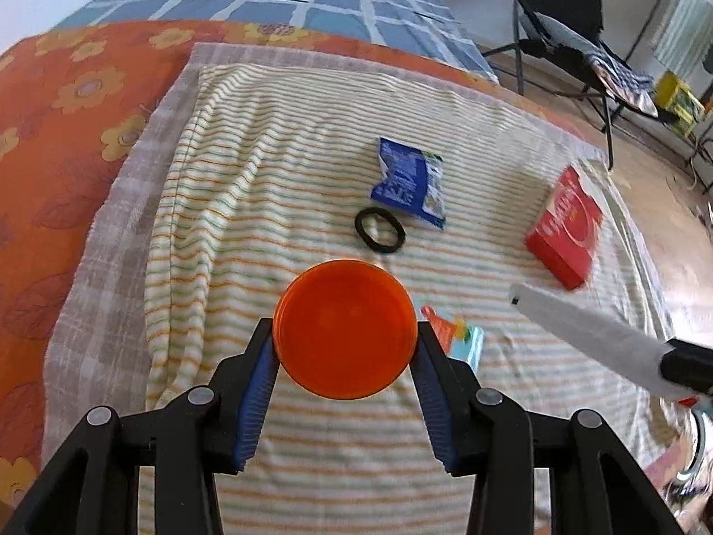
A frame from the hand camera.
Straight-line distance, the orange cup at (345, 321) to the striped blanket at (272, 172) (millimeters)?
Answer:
193
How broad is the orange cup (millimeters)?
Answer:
46
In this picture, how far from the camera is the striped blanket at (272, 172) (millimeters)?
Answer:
277
